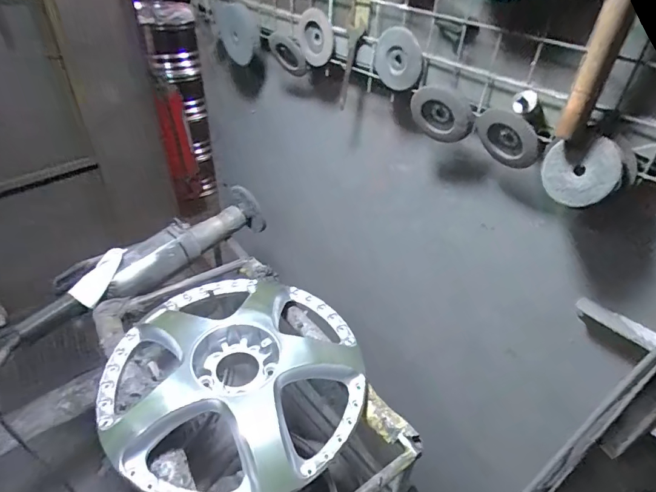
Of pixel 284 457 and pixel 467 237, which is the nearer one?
pixel 284 457

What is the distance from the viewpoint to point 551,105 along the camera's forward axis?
51.8 centimetres

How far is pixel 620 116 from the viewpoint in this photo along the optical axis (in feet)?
1.541

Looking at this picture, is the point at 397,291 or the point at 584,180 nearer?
the point at 584,180

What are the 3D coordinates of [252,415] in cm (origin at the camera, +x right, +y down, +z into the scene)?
(-11.1, 24.8, 62.5)

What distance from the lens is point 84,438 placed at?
1.233 metres

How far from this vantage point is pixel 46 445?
3.985 ft

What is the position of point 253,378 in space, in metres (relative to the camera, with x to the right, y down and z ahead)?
(-0.122, 0.218, 0.703)

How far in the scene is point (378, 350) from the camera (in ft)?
3.464

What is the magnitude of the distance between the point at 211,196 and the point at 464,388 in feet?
5.852

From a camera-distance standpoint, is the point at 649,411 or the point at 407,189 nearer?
the point at 649,411

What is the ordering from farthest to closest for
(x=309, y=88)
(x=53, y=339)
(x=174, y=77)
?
1. (x=174, y=77)
2. (x=53, y=339)
3. (x=309, y=88)

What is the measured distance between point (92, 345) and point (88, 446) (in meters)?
0.305

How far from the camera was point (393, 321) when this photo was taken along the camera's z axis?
101.4cm

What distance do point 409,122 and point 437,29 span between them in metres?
0.147

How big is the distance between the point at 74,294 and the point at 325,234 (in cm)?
52.3

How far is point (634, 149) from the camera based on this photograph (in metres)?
0.469

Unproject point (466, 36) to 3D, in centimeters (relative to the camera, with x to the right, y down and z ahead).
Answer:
(18.4, -27.8, 56.7)

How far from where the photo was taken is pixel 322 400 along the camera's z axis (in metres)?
1.306

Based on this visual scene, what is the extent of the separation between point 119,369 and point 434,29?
2.284 feet

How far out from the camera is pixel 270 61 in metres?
0.919

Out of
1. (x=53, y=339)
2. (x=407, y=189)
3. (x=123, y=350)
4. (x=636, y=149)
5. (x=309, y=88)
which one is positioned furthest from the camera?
(x=53, y=339)

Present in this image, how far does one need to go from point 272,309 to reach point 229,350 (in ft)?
0.348
